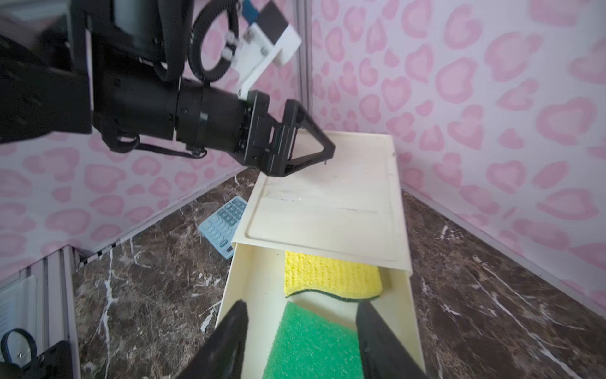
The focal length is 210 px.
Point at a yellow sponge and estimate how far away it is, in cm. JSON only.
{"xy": [331, 276], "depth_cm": 24.4}
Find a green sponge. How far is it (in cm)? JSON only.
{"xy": [311, 344], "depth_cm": 21.2}
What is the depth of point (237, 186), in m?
0.587
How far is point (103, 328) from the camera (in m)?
0.387
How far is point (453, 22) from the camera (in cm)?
35.6
